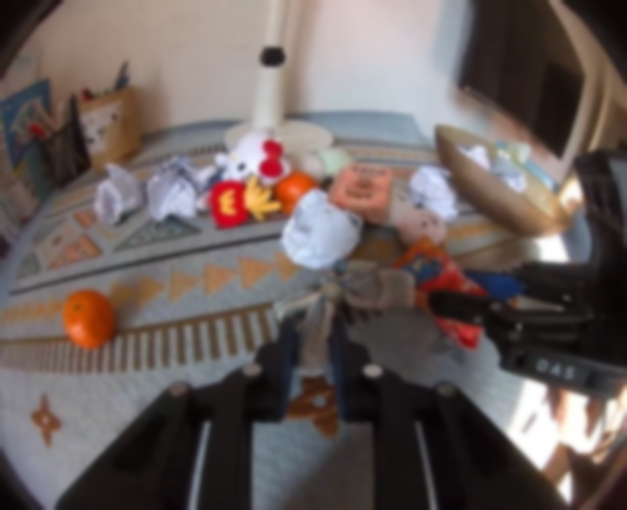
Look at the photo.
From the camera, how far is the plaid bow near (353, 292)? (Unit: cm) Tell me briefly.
It's roughly 13.1 centimetres from the lens.
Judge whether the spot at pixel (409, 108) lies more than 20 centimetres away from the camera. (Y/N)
Y
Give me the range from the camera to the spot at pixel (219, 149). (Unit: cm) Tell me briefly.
It's 29.6 centimetres away.
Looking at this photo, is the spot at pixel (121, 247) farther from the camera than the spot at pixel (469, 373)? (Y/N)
Y
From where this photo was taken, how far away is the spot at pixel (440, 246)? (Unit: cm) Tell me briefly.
Looks like 19.1 centimetres.
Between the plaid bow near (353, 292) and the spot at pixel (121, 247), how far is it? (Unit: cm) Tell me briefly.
19.4 centimetres or so.
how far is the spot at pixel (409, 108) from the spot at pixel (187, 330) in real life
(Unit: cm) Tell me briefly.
Looks like 57.1 centimetres.
